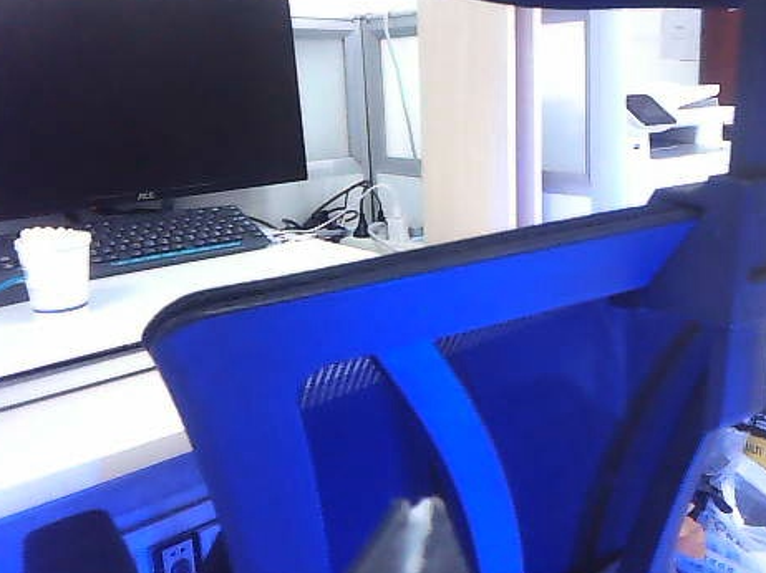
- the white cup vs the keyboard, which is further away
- The keyboard, it's more distant.
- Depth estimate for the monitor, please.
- Roughly 110.5 centimeters from the viewpoint.
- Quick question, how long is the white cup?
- Approximately 9.4 centimeters.
